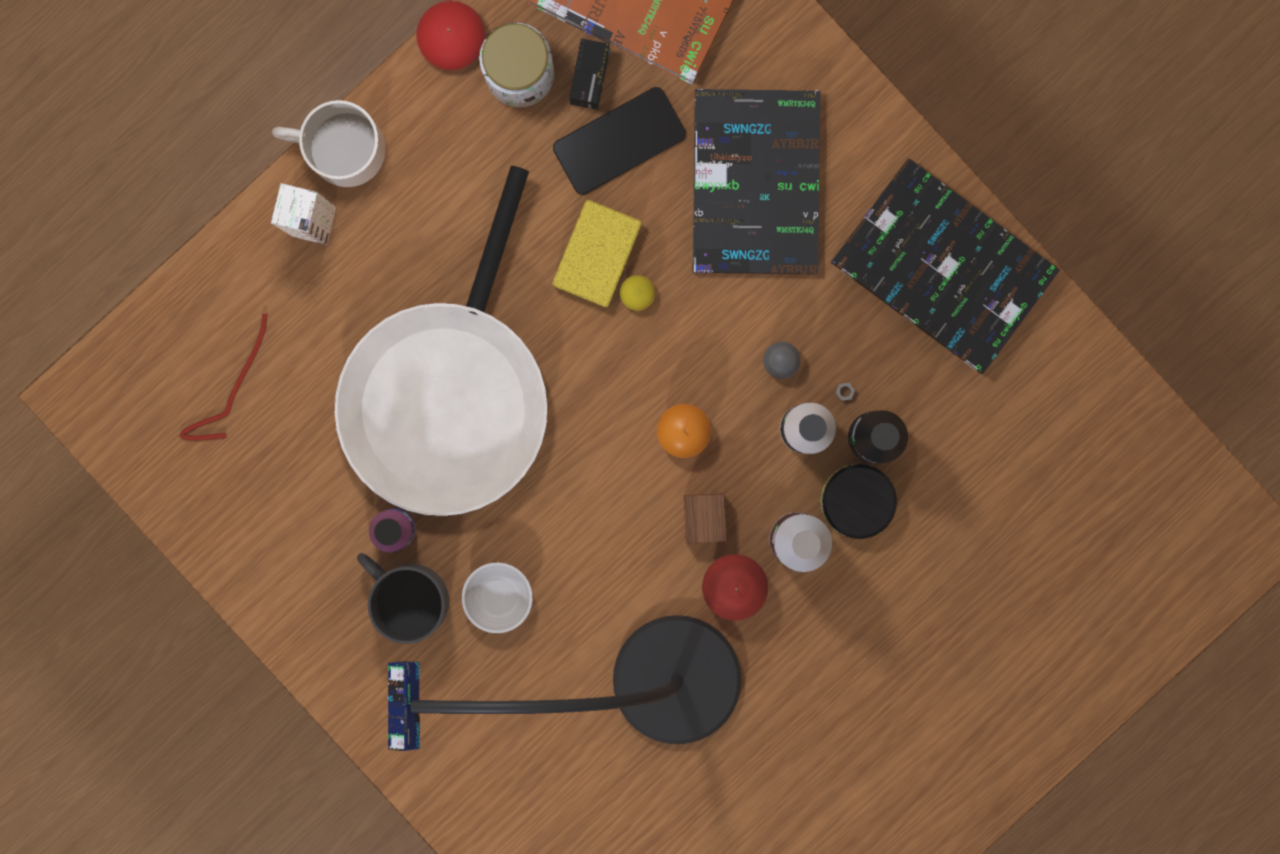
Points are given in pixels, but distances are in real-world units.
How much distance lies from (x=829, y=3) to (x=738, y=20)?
0.672 m

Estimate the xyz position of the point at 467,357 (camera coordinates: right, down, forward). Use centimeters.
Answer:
(-19.7, -7.9, 339.4)

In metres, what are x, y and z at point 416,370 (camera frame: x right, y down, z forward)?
(-0.255, -0.065, 3.393)

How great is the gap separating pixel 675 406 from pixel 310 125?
518 mm

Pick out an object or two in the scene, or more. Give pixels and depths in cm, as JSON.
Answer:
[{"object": "box", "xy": [303, 214], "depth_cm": 319.3}, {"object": "mug", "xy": [405, 601], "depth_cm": 339.2}]

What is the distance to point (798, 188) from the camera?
338.1 cm

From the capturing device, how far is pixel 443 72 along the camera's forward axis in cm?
340.0

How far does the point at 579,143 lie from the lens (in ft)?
11.126

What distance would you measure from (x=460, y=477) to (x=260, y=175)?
415 millimetres

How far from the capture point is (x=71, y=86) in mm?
4044

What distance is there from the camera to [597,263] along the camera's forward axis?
3366mm

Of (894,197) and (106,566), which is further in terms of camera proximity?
(106,566)

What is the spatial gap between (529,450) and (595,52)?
17.89 inches

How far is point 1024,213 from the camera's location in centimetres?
404.6

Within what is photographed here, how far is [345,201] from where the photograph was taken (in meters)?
3.399

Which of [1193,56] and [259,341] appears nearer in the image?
[259,341]

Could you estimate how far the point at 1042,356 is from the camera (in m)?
3.399
